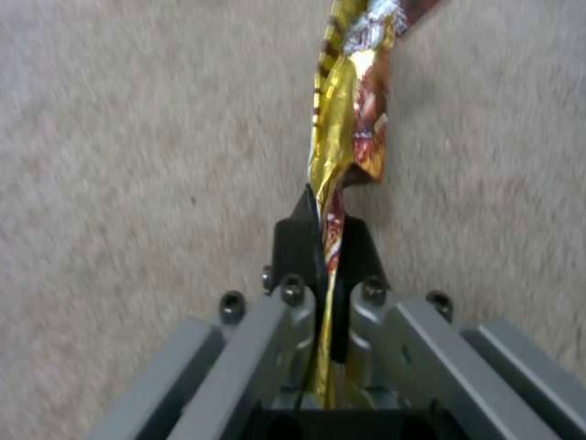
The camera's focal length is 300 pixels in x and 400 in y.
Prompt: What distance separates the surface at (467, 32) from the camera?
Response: 18.9 centimeters

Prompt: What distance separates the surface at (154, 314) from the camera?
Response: 13.2 centimeters

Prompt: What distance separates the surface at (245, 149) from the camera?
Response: 16.6 centimeters

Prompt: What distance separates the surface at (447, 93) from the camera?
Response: 17.0 centimeters

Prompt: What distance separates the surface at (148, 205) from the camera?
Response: 15.5 centimeters

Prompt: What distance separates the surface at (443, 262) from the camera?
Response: 13.1 centimeters

